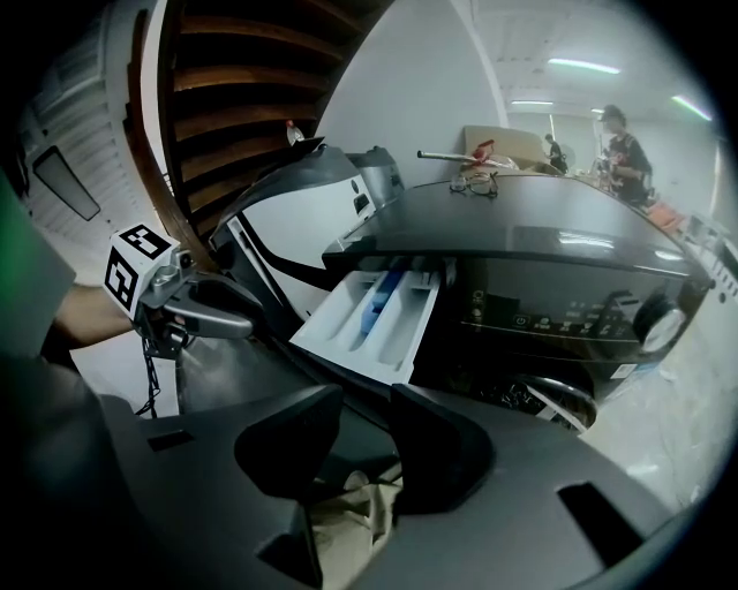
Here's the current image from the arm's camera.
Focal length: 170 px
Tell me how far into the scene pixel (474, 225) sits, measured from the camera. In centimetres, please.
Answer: 19.7
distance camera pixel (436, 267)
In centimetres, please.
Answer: 18.8
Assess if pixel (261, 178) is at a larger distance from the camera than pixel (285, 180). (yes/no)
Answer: yes
